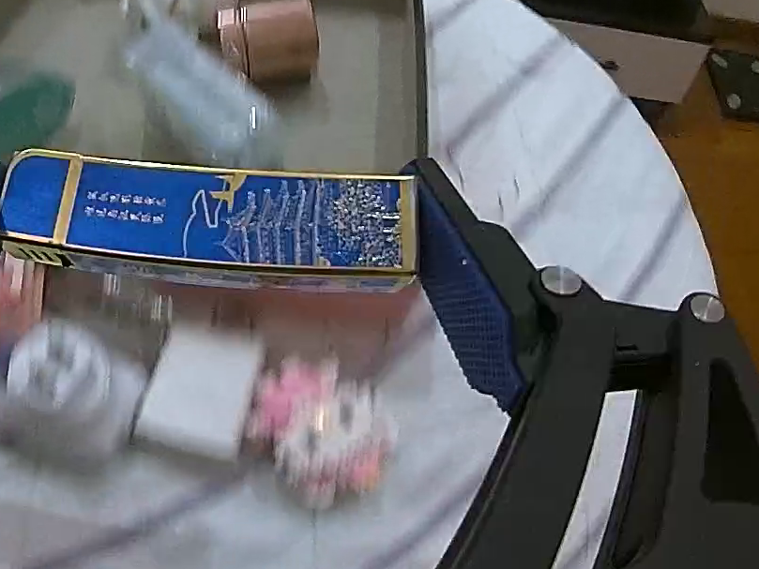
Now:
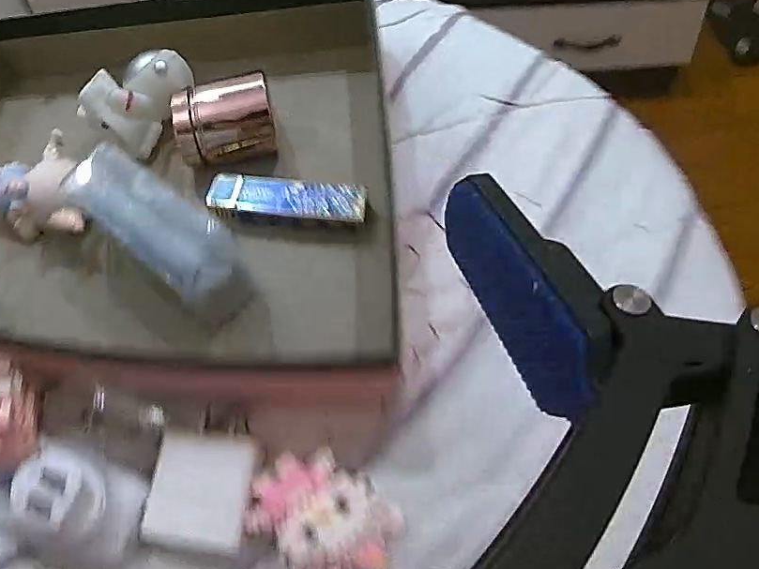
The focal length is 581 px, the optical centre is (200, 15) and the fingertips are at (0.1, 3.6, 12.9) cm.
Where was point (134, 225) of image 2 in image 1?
[184, 104]
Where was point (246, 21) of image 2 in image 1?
out of view
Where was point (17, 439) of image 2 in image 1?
[22, 314]
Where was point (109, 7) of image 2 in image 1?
out of view
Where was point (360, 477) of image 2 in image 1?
[365, 388]
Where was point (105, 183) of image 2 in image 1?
[161, 61]
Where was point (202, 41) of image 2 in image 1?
out of view
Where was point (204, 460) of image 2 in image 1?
[209, 356]
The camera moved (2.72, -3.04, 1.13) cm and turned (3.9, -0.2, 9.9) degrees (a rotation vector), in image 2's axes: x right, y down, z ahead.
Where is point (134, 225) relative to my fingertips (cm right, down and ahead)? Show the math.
In image 1: (184, 104)
Lens distortion: too large to triangulate
Depth: about 22.9 cm
Right of the camera: about -2.7 cm
Down from the camera: about 8.7 cm
Offset = (right, down, depth) - fingertips = (-2.7, 8.7, 22.9) - (0.1, 3.6, 12.9) = (-2.8, 5.1, 10.0) cm
Between the fingers? no
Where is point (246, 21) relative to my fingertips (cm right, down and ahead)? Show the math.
In image 1: out of view, so can't triangulate
Depth: about 36.9 cm
Right of the camera = (x - centre x) * depth / focal length = (246 - 200) * 36.9 / 581 = 2.9 cm
Down from the camera = (y - centre y) * depth / focal length = (21 - 15) * 36.9 / 581 = 0.4 cm
Offset = (right, down, depth) - fingertips = (2.9, 0.4, 36.9) - (0.1, 3.6, 12.9) = (2.8, -3.2, 24.0) cm
Between the fingers? no
